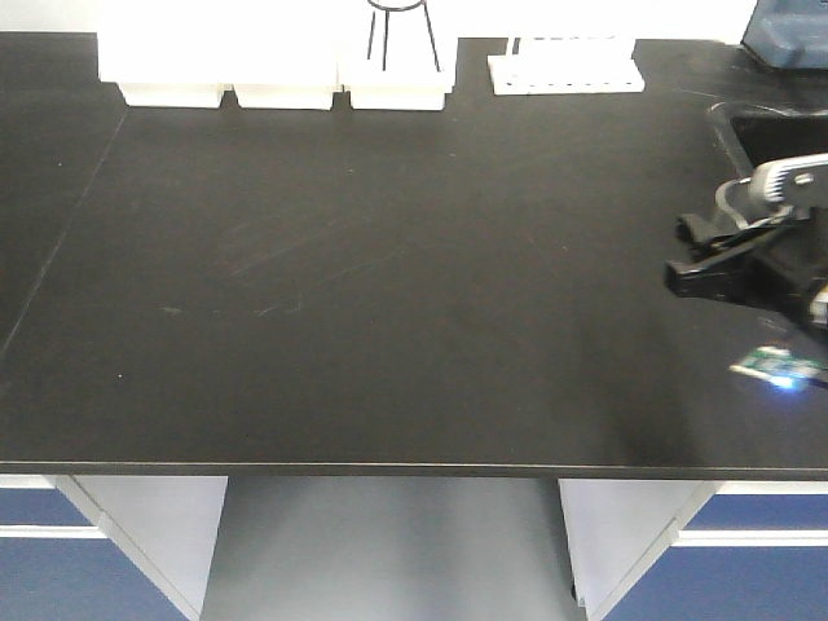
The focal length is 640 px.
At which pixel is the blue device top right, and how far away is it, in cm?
(779, 32), 96.0 cm
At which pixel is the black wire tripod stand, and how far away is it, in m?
(428, 25), 1.016 m
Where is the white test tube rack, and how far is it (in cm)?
(541, 65), 93.8 cm
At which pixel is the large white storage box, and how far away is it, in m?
(139, 42), 0.926 m
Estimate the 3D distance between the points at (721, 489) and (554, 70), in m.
0.62
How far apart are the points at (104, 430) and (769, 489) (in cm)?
65.4
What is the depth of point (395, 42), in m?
1.02
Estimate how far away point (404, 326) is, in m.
0.66
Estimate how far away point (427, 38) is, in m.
1.02
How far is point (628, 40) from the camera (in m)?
0.88
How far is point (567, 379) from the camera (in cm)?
61.6
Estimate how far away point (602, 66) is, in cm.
94.6
